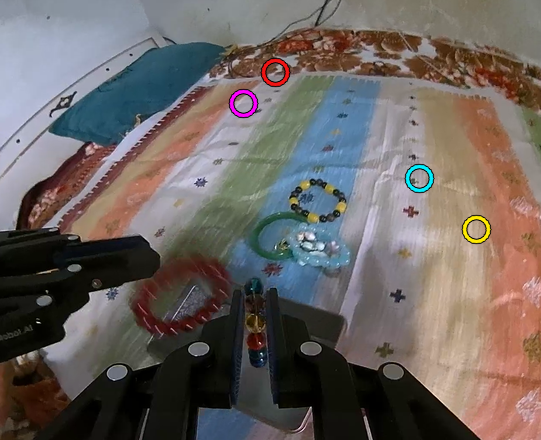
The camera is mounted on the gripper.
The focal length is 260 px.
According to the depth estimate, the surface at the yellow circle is 0.253 m from the camera.
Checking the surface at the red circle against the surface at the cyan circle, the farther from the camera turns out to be the surface at the red circle.
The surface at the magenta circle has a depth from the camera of 0.615 m.
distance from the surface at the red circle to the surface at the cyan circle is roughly 0.610 m
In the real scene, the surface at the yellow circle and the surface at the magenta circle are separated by 0.569 m, point to point.
